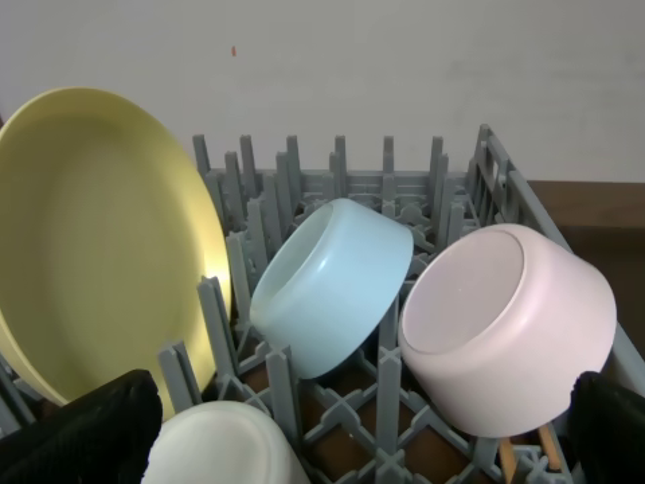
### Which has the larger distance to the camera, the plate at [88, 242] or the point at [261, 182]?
the point at [261, 182]

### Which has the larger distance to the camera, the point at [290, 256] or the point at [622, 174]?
the point at [622, 174]

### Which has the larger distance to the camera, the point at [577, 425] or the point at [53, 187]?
the point at [53, 187]

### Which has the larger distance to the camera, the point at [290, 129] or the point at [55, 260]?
the point at [290, 129]

